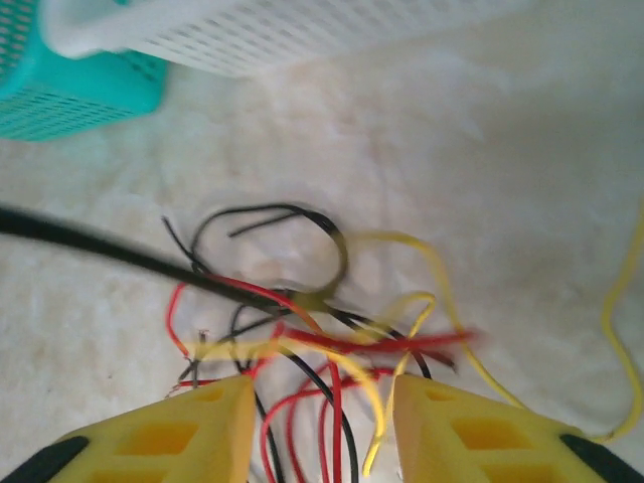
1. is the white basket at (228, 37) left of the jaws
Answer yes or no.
Yes
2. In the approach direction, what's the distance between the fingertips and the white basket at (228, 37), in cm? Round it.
15
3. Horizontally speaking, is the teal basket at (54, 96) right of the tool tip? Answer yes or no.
No
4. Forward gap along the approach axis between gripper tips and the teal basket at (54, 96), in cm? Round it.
20
